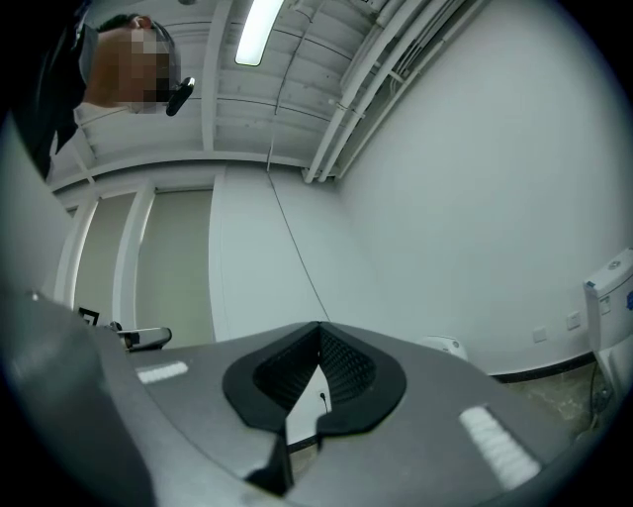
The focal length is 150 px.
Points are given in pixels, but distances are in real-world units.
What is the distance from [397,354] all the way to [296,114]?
1891mm

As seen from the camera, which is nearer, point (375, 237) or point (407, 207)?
point (407, 207)

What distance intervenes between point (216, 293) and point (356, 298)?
112.7 cm

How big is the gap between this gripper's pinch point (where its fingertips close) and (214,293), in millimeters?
1066

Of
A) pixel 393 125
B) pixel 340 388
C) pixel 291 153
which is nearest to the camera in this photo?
pixel 340 388

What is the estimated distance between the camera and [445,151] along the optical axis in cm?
81.3

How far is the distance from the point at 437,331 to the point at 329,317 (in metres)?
0.92

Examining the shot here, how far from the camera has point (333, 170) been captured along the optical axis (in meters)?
1.71

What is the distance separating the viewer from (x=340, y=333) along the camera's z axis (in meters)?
0.09

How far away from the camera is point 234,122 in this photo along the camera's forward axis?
1.09 metres

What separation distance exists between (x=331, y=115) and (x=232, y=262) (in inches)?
70.18

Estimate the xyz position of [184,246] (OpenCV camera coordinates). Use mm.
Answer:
(-1206, -38, 1048)

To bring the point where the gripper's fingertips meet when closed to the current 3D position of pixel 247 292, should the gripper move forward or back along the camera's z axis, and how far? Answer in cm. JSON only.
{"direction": "forward", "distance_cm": 85.6}

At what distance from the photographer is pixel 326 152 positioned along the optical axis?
57.93 inches

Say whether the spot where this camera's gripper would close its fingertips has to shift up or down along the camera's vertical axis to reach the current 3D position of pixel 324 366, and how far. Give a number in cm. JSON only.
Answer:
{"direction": "down", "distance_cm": 3.2}

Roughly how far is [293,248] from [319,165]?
105.9cm

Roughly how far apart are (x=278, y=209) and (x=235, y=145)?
2.906 feet

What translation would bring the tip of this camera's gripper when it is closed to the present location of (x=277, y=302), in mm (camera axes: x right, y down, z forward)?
(-306, 322, 912)

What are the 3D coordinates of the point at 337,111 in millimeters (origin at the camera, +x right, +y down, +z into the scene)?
(149, -1227, 1030)

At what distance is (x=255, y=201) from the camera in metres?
1.32

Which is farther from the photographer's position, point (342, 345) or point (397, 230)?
point (397, 230)

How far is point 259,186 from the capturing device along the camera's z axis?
142.0cm

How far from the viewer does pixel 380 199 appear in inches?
55.33

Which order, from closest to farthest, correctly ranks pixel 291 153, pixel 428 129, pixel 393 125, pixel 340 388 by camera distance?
pixel 340 388
pixel 428 129
pixel 393 125
pixel 291 153

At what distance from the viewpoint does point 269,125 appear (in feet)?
4.10

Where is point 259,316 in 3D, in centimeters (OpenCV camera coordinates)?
(-41.8, 45.0, 92.7)
